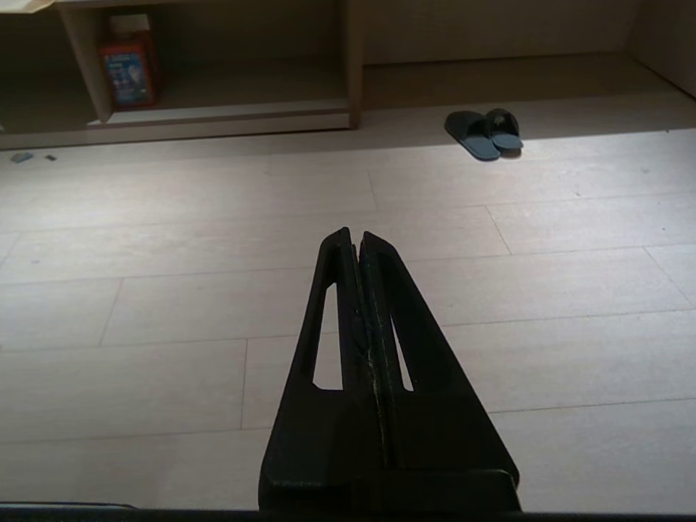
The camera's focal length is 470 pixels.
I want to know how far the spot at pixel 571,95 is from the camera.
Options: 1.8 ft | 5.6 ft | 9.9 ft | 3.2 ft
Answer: 5.6 ft
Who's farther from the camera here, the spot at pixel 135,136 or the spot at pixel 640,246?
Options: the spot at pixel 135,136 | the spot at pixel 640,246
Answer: the spot at pixel 135,136
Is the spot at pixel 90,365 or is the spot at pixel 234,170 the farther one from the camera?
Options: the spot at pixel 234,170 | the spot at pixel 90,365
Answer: the spot at pixel 234,170
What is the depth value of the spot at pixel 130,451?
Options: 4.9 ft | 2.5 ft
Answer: 2.5 ft
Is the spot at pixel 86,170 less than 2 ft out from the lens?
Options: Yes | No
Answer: No
